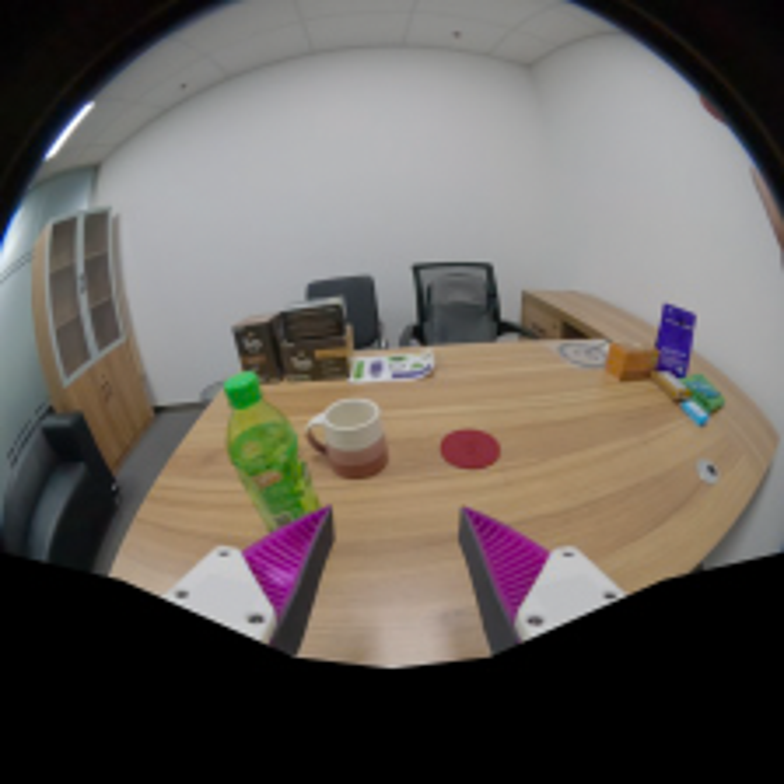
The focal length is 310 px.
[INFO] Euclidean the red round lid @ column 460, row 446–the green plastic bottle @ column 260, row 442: 29.5 centimetres.
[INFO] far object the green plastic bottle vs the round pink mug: The round pink mug.
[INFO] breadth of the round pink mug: 8.3 centimetres.
